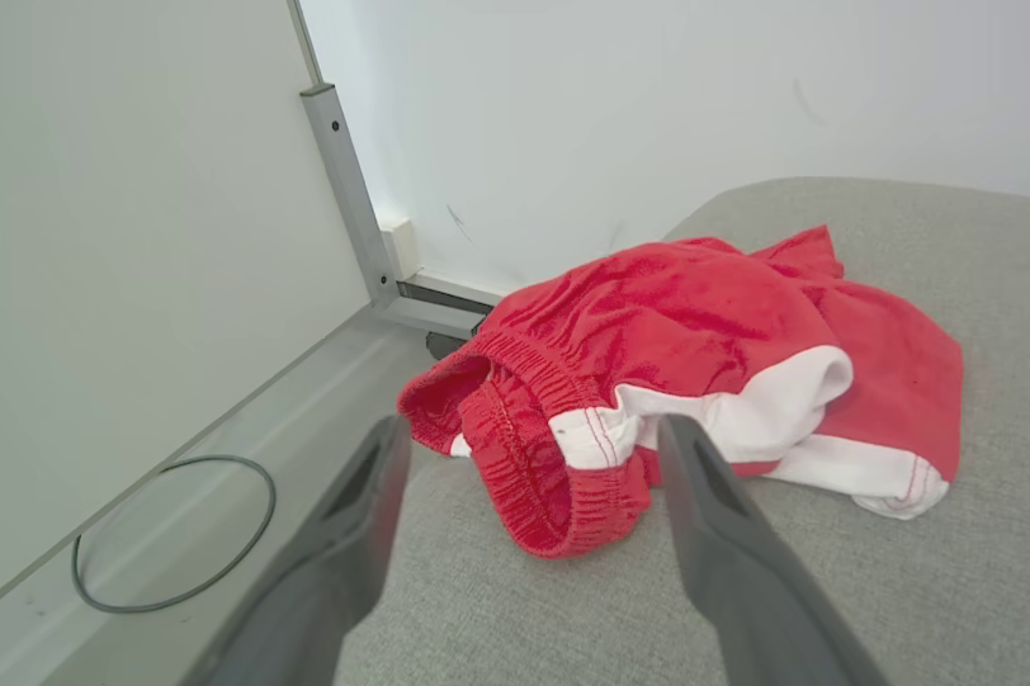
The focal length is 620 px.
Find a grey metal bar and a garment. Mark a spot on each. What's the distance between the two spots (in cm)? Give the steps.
Grey metal bar: pixel (327, 121), depth ≈ 72.7 cm
Garment: pixel (710, 334), depth ≈ 25.9 cm
Difference in the image plane ≈ 45.1 cm
Depth difference = 72.7 − 25.9 = 46.8 cm
Distance = √(difference in the image plane² + depth difference²) = √(45.1² + 46.8²) = 65.0 cm
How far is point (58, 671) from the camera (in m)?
0.66
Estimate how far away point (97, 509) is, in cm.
63.5
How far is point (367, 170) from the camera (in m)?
0.86
